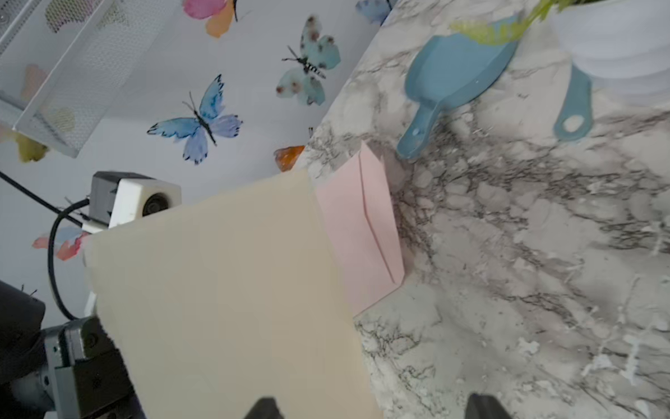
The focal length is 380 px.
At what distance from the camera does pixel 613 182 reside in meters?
0.27

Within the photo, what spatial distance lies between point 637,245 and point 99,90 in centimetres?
51.8

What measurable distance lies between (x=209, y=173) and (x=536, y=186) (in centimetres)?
52.8

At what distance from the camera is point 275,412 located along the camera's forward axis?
0.09 meters

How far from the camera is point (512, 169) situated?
0.34 meters

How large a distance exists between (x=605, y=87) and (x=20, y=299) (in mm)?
436

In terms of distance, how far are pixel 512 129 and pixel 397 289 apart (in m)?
0.19

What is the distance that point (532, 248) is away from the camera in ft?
0.96

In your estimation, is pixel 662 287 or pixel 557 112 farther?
pixel 557 112

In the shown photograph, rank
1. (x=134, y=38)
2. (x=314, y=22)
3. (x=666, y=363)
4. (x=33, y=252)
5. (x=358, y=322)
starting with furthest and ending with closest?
(x=314, y=22) > (x=33, y=252) > (x=134, y=38) > (x=358, y=322) > (x=666, y=363)

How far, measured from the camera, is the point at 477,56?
43.2cm

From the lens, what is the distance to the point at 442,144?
1.375 feet

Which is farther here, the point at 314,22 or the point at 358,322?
the point at 314,22

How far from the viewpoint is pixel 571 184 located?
0.29 m

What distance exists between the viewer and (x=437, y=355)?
31.3cm

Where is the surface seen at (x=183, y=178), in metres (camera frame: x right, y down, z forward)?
(-0.252, -0.049, 0.656)

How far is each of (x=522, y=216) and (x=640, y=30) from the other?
0.486 feet

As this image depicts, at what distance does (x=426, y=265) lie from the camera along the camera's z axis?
36.1cm

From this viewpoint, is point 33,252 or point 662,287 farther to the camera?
point 33,252

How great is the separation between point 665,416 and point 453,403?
132mm

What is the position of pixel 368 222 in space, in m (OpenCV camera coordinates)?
(0.042, 0.014, 0.450)

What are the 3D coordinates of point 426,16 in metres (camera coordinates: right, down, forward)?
(0.144, -0.277, 0.569)

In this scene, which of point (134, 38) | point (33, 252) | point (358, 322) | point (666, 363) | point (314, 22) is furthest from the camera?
point (314, 22)
